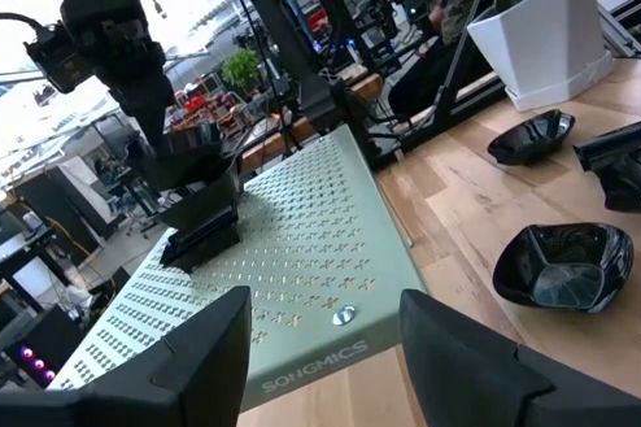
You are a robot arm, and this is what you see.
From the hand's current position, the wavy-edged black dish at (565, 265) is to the right.
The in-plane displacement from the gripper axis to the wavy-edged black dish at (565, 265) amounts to 183 millimeters right and 66 millimeters down.
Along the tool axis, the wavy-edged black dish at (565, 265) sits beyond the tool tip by 178 millimeters.
